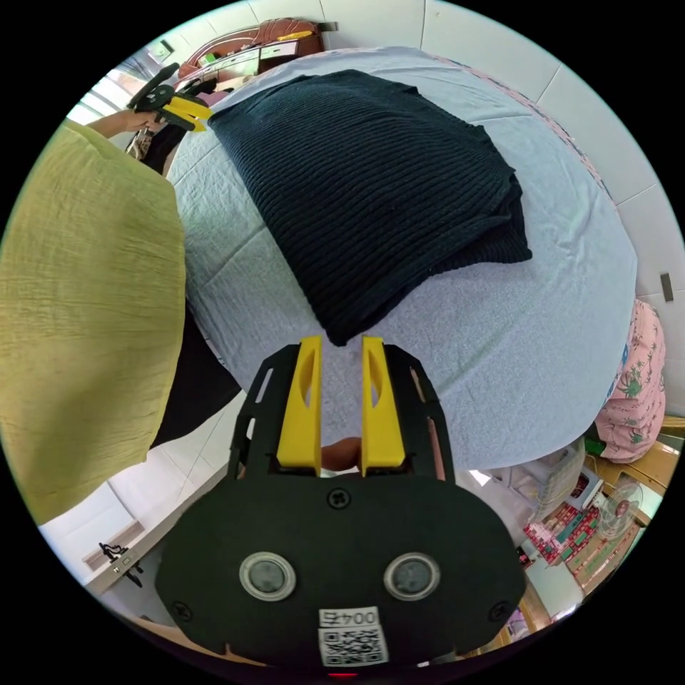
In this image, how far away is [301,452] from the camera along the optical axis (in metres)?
0.06

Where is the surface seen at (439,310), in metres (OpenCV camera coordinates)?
(0.114, -0.043, 0.218)

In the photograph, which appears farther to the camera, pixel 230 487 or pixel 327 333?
pixel 327 333

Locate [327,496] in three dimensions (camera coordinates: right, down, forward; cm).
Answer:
(-0.4, 4.1, 4.5)

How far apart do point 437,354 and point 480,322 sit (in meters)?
0.07

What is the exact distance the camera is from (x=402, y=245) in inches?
7.56

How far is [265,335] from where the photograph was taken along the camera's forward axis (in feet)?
0.77

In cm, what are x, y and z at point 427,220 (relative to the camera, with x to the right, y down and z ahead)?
(9.7, -14.4, 18.9)

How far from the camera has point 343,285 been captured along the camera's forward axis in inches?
7.92

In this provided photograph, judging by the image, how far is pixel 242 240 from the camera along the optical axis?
0.23 metres

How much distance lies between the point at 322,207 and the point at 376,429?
0.23m

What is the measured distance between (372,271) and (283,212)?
5.15 inches

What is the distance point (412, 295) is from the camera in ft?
0.72

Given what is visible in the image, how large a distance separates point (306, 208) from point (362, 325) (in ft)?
0.50

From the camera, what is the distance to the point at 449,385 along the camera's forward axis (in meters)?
0.22

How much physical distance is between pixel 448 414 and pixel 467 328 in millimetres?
110

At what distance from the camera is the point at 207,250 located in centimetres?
24.0

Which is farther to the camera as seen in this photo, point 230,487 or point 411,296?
point 411,296

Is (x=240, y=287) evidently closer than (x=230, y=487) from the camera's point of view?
No

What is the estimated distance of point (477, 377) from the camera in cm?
21.5

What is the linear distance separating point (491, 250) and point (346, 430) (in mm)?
289
